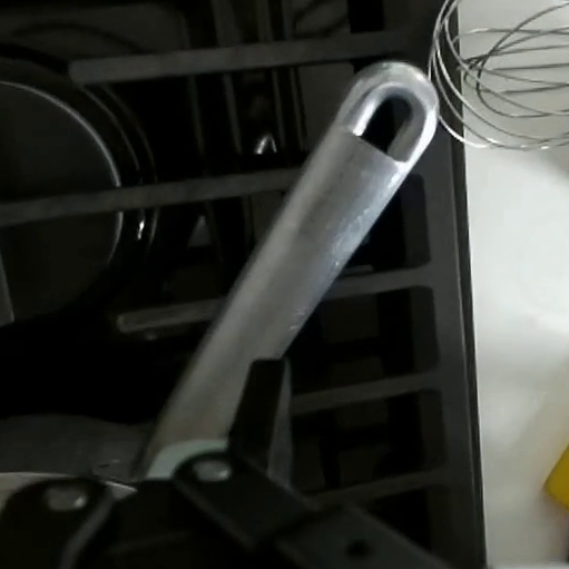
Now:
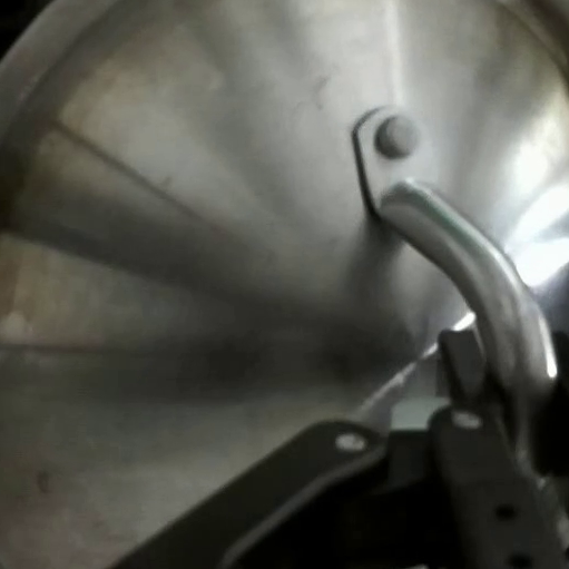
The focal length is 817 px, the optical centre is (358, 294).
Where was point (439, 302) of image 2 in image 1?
out of view
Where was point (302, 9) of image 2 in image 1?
out of view
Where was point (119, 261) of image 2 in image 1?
out of view
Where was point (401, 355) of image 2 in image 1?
out of view
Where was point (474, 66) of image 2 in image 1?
out of view
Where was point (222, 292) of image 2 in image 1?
out of view
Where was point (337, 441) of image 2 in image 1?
on the gripper
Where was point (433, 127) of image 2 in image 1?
out of view
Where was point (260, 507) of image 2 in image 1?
on the gripper
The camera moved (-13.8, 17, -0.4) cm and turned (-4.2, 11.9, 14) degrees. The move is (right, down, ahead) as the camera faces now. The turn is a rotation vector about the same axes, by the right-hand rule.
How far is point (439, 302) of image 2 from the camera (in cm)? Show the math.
Same point in image 1: out of view, so can't triangulate
Depth by eye ≈ 17.7 cm
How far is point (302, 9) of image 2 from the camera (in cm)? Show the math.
Same point in image 1: out of view, so can't triangulate
Depth by eye ≈ 16.3 cm
